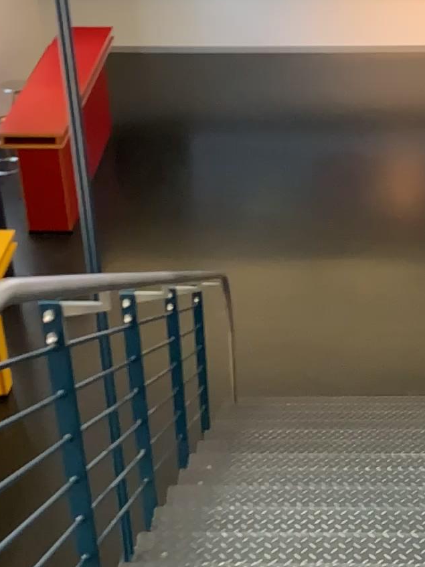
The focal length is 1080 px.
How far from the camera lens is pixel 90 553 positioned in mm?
2756

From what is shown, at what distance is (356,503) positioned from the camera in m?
3.56

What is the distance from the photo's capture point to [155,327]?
3922 mm

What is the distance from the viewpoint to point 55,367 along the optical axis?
2.59m

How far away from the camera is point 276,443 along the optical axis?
4.59 metres

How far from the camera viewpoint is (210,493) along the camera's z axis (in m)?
3.77

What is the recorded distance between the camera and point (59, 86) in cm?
288

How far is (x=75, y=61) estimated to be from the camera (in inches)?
114

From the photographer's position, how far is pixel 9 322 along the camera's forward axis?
7.97 feet
